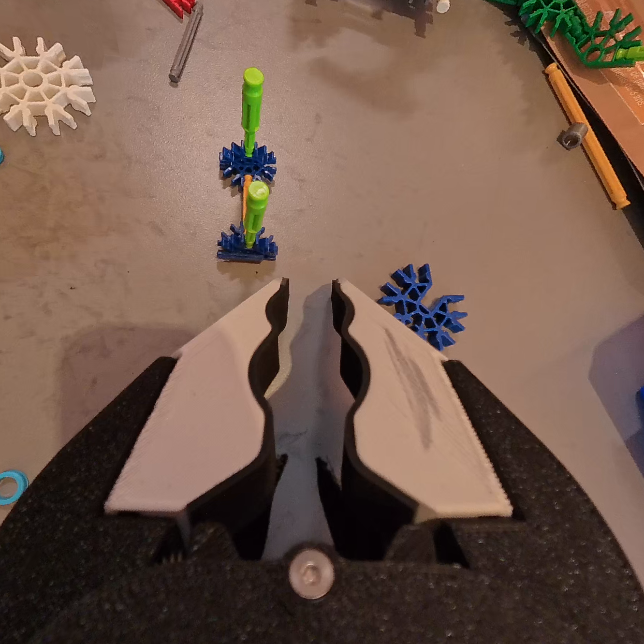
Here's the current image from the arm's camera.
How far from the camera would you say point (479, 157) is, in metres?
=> 0.194 metres
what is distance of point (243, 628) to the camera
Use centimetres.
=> 4.6 centimetres
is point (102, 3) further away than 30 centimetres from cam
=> no
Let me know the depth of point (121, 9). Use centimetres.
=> 16.3 centimetres
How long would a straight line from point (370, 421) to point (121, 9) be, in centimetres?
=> 19.7 centimetres
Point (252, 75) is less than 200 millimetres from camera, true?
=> yes
